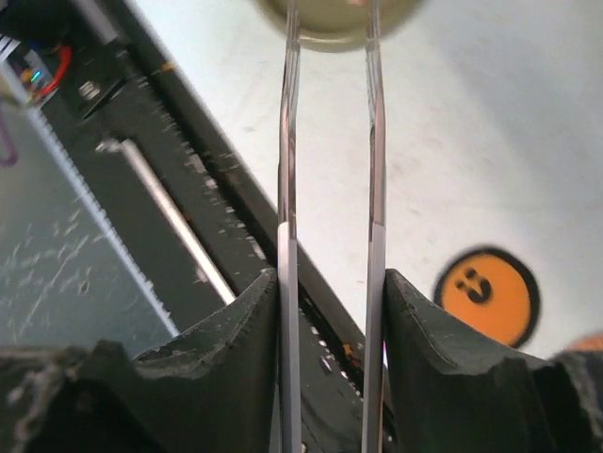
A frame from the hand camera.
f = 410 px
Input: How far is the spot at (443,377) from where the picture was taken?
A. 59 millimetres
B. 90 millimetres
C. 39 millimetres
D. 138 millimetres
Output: A. 59 millimetres
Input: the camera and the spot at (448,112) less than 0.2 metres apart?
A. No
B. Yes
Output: A. No
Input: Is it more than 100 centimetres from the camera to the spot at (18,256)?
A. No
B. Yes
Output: A. No
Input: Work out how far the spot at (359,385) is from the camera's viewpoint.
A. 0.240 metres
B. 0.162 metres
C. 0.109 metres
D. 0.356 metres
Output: D. 0.356 metres
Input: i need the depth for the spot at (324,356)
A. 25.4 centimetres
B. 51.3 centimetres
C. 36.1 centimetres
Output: C. 36.1 centimetres
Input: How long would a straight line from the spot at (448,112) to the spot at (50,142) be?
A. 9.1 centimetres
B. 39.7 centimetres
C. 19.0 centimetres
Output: B. 39.7 centimetres
